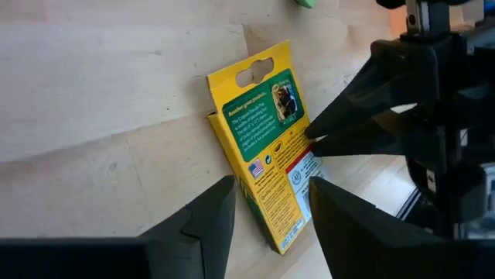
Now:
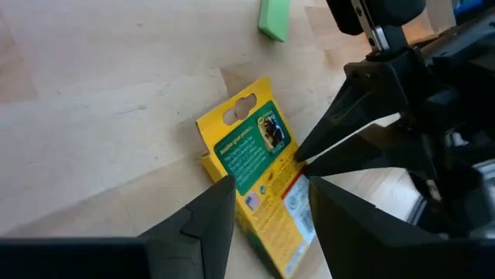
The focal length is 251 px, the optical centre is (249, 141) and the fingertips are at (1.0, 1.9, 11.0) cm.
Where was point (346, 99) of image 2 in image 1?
[367, 80]
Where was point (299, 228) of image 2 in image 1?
[300, 203]
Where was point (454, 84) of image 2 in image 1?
[490, 79]
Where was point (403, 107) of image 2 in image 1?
[432, 97]
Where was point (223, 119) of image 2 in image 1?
[236, 80]
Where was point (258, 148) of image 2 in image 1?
[269, 116]
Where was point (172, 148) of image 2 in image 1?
[185, 101]
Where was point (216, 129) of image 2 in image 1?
[228, 88]
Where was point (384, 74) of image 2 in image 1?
[422, 58]
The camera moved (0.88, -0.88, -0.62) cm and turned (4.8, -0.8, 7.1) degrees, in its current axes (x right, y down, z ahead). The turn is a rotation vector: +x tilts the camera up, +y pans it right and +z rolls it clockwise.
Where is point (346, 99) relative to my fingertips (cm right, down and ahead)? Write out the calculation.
Same point in image 1: (367, 80)
Lens distortion: small, but there's too little parallax to triangulate reliably
Depth ≈ 17.6 cm
Right of the camera = (x - centre x) * depth / focal length = (346 - 249) * 17.6 / 251 = 6.8 cm
Down from the camera = (y - centre y) * depth / focal length = (99 - 141) * 17.6 / 251 = -2.9 cm
Offset = (right, down, depth) - fingertips = (6.8, -2.9, 17.6) - (1.0, 1.9, 11.0) = (5.8, -4.8, 6.6) cm
If I closed now, would that point be between the fingertips? no
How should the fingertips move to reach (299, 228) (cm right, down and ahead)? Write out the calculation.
Same point in image 1: (300, 203)
Lens distortion: small
Without the rotation = (300, 203) rotated by (-4.8, 0.8, -7.1) degrees = (314, 219)
Shift in x = 314 - 299 = 15 px
Pixels from centre = 314 - 249 = 65 px
Depth = (focal length * move right - pixels from centre * move ahead) / shift = (251 * 0.88 - 65 * (-0.62)) / 15 = (220.88 - (-40.3)) / 15 = 261.18 / 15 = 17.4 cm
Right of the camera = (x - centre x) * depth / focal length = (299 - 249) * 17.4 / 251 = 3.5 cm
Down from the camera = (y - centre y) * depth / focal length = (228 - 141) * 17.4 / 251 = 6.0 cm
Offset = (right, down, depth) - fingertips = (3.5, 6.0, 17.4) - (1.0, 1.9, 11.0) = (2.5, 4.1, 6.4) cm
If I closed now, would that point be between the fingertips? no
